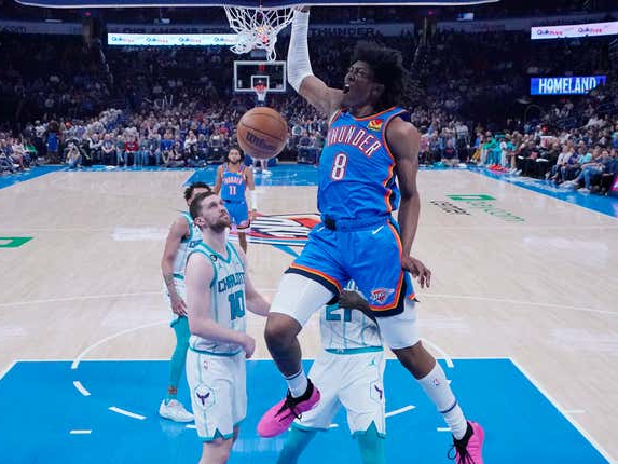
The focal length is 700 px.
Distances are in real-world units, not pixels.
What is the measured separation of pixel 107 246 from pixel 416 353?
733 cm

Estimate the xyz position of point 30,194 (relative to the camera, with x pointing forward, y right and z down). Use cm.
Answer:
(1547, -622, -83)

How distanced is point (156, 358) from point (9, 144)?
699 inches

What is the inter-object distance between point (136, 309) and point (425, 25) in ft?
96.5

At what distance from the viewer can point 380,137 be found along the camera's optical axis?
10.9 feet

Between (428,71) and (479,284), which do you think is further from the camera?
(428,71)

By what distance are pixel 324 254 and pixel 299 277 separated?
0.17 meters

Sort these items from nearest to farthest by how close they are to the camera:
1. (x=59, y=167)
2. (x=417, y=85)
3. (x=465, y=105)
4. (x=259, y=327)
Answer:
(x=417, y=85)
(x=259, y=327)
(x=59, y=167)
(x=465, y=105)

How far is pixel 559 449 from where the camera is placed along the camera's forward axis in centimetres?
396

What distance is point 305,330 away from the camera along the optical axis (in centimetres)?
606

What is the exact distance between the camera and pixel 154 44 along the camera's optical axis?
32132 millimetres

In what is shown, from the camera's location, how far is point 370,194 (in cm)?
331

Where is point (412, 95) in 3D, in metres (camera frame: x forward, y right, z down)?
(3.51, 0.52, -0.69)

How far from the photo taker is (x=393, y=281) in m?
3.20

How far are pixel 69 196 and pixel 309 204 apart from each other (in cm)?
545

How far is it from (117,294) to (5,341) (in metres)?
1.61

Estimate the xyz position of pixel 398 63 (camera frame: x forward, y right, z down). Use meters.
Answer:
(3.43, 0.44, -0.83)

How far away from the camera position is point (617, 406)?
15.0 ft

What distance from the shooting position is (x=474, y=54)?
106ft

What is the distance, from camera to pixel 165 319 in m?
6.36

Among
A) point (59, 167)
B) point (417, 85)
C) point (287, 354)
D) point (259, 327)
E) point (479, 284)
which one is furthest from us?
point (59, 167)

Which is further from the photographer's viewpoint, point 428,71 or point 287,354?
point 428,71

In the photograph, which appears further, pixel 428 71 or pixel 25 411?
pixel 428 71
